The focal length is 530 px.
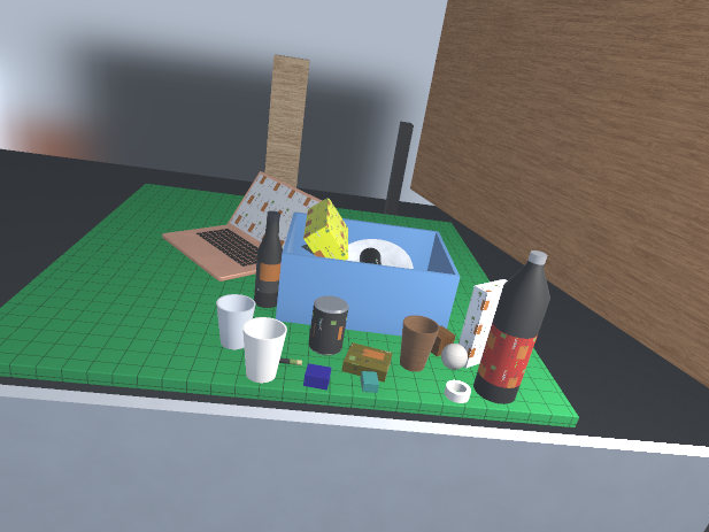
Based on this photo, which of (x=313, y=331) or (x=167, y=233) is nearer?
(x=313, y=331)

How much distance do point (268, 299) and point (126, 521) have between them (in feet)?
2.127

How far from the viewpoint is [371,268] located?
46.02 inches

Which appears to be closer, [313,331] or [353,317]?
[313,331]

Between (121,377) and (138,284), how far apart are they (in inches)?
14.59

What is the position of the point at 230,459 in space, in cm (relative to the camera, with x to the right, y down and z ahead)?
(-15.2, 23.6, 63.2)

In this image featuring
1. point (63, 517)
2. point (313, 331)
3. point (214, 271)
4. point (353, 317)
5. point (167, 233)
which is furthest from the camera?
point (167, 233)

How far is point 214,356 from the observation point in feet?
3.447

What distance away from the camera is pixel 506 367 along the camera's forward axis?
3.334 ft

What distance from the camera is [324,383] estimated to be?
39.35 inches

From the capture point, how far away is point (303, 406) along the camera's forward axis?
2.368 m

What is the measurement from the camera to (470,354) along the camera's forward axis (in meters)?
1.138

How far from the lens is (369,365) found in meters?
1.058

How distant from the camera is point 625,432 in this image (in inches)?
100.41

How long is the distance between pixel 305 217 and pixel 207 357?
519mm

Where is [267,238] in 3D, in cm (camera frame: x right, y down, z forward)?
(-20.1, -6.3, 121.0)

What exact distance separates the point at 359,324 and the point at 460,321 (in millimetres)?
293

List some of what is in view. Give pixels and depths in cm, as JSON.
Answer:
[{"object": "block", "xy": [369, 382], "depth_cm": 101.5}, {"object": "cup", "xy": [417, 341], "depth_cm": 107.0}, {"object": "laptop", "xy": [244, 230], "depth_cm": 165.0}]
